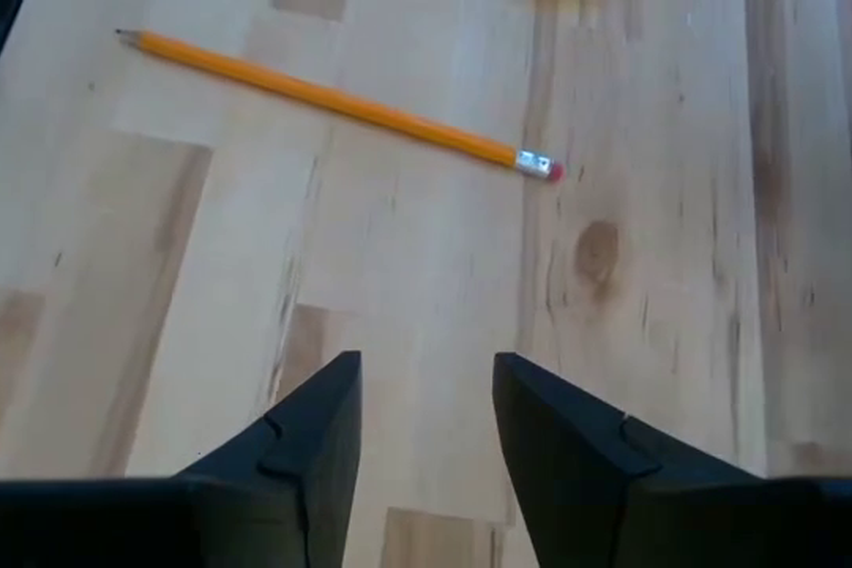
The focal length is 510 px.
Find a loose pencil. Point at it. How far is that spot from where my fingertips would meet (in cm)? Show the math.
Where the fingertips would meet: at (437, 372), depth ≈ 10.9 cm
Loose pencil: at (338, 100), depth ≈ 20.5 cm
Ahead = object depth - fingertip depth = 20.5 - 10.9 = 9.6 cm
Right of the fingertips ≈ -3.0 cm
Down from the fingertips ≈ -9.3 cm
Distance = √(ahead² + right² + down²) = √(9.6² + (-3.0)² + (-9.3)²) = 13.7 cm
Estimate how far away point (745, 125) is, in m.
0.218
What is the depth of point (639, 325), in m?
0.191
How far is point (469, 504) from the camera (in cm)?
17.2
